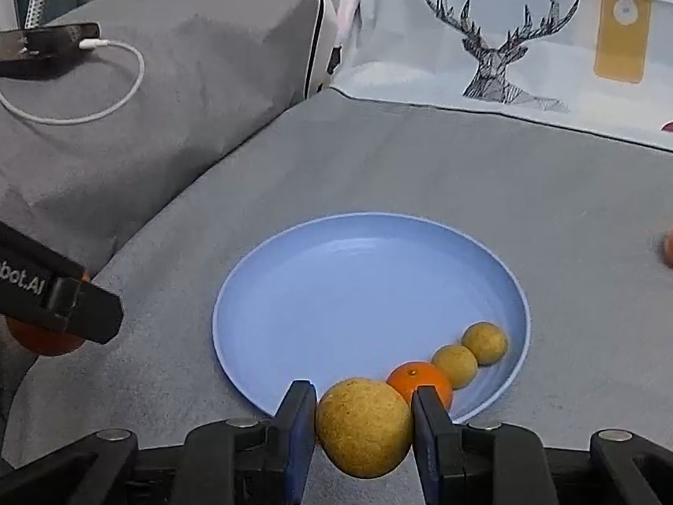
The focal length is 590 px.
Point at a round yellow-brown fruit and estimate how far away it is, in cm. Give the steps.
Location: (364, 416)
Edges: (364, 379), (364, 477)
Size in pixels = 477 - 379 = 98 px
Real size ~ 2.3 cm
Distance from the camera = focal length * real size / size in pixels = 590 * 2.3 / 98 = 13.8 cm
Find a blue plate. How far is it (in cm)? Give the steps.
Location: (334, 298)
Edges: (214, 309), (529, 321)
Size in pixels = sqrt((529 - 214)**2 + (321 - 309)**2) = 315 px
Real size ~ 20.0 cm
Distance from the camera = focal length * real size / size in pixels = 590 * 20.0 / 315 = 37.5 cm
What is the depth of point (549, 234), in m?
0.461
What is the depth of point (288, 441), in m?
0.103
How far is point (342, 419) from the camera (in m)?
0.129
